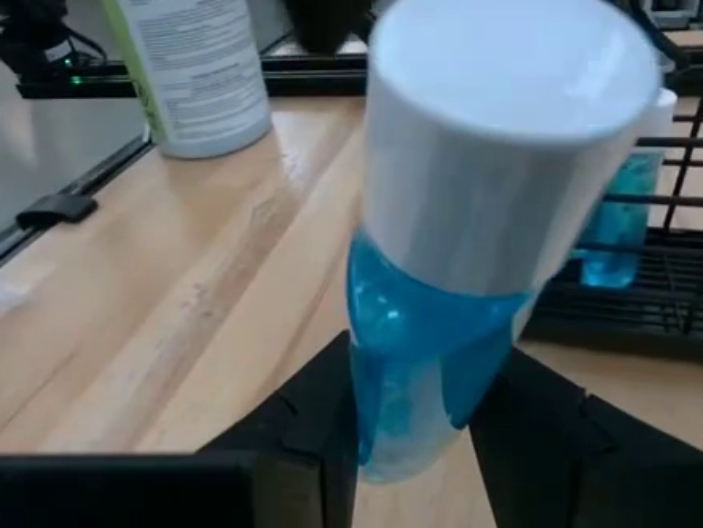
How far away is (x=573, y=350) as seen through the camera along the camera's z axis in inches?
9.03

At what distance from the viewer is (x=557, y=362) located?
0.738 ft

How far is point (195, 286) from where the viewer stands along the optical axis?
0.300 m

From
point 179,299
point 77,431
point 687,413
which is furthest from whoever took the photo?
point 179,299

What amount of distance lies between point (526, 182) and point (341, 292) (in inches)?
9.59

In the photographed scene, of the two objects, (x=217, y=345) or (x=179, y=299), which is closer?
(x=217, y=345)

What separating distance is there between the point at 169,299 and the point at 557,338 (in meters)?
0.207

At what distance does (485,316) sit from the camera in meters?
0.053

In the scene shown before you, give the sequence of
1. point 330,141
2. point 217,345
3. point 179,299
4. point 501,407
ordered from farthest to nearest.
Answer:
1. point 330,141
2. point 179,299
3. point 217,345
4. point 501,407

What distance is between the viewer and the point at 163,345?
264 mm

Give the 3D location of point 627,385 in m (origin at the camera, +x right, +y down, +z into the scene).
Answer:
(0.115, 0.051, 0.211)

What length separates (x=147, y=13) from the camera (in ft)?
1.202

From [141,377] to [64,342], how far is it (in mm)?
59

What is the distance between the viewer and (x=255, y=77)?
0.432 meters

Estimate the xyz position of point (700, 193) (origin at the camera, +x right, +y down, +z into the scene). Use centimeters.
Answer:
(21.8, -4.4, 31.4)

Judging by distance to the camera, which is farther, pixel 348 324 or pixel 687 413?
pixel 348 324

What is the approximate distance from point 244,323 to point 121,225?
154 millimetres

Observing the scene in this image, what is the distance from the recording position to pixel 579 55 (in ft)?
0.128

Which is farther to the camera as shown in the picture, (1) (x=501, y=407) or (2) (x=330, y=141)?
(2) (x=330, y=141)

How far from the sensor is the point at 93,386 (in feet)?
0.809

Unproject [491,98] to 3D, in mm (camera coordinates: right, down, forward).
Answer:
(10, -12, 36)

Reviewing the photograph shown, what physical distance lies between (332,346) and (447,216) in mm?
58

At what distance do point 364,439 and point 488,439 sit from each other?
2.1 cm
